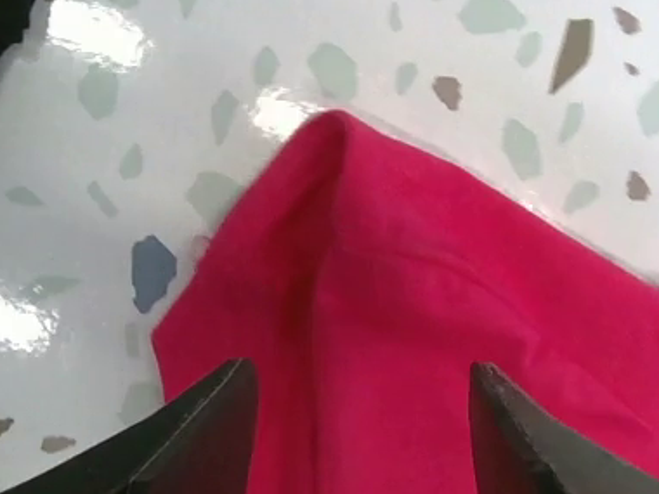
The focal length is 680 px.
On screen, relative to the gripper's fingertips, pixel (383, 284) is higher.
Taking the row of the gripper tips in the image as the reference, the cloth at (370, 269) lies above it.
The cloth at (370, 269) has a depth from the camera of 19.5 cm.
